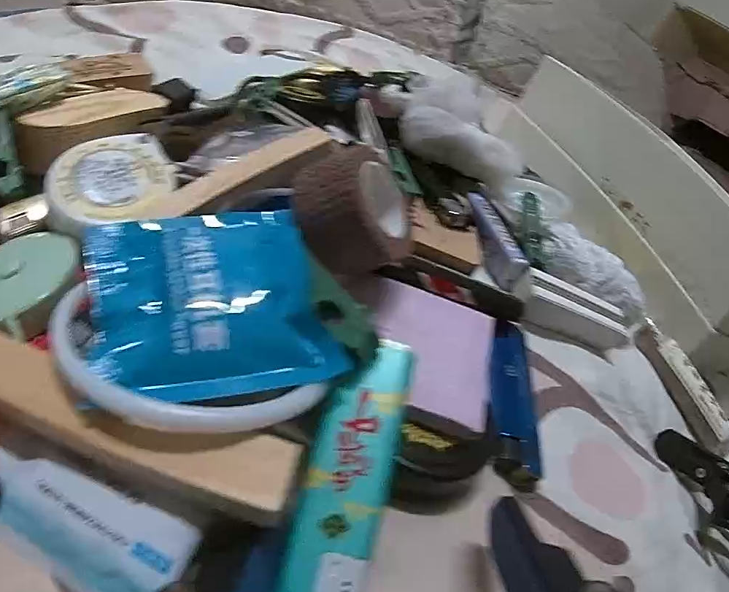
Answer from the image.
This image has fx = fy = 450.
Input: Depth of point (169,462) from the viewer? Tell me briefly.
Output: Close to 8.1 centimetres.
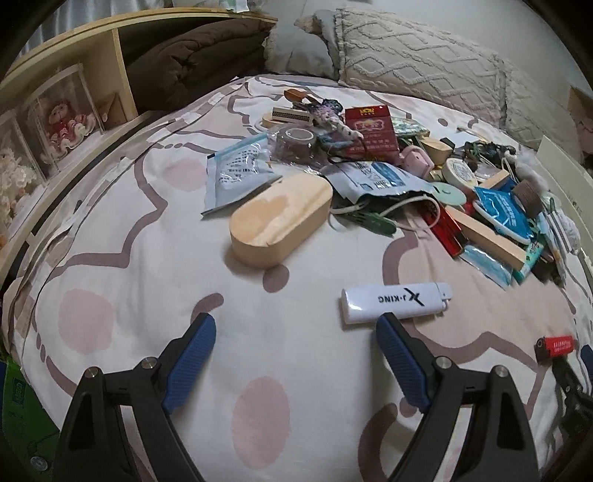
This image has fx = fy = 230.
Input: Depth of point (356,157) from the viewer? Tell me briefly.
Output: Close to 20.2 centimetres.
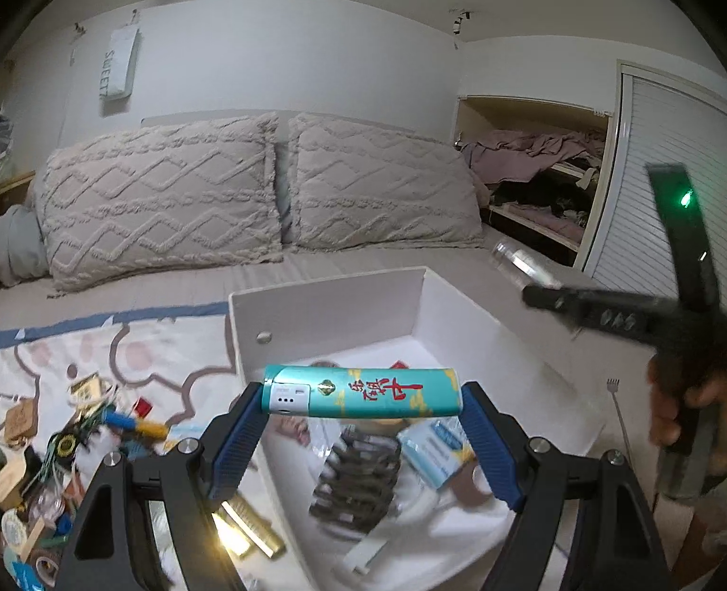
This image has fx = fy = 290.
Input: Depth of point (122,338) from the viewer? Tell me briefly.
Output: Close to 29.8 centimetres.
